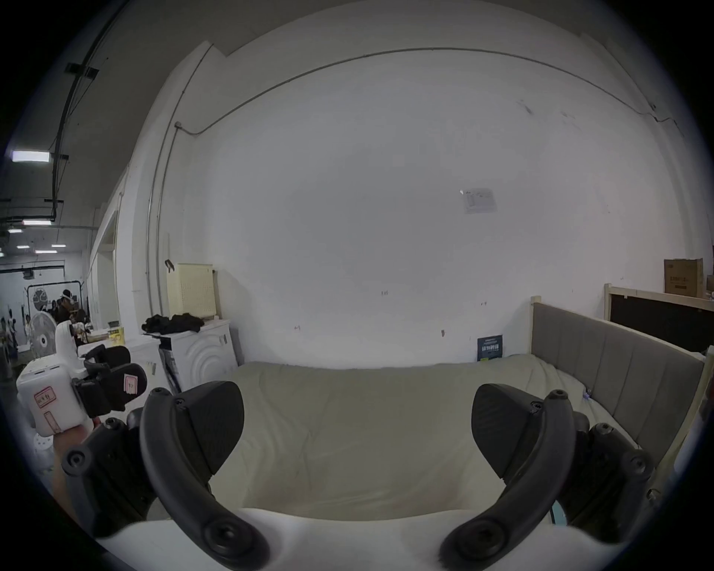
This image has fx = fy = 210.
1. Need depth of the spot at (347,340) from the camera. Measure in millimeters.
1369 millimeters
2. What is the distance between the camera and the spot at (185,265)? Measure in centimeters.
128.8 centimeters
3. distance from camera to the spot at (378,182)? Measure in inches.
49.7 inches
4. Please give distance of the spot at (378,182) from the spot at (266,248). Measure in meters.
0.950 meters
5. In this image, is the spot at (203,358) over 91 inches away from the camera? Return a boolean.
False
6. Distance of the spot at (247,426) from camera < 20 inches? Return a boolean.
False
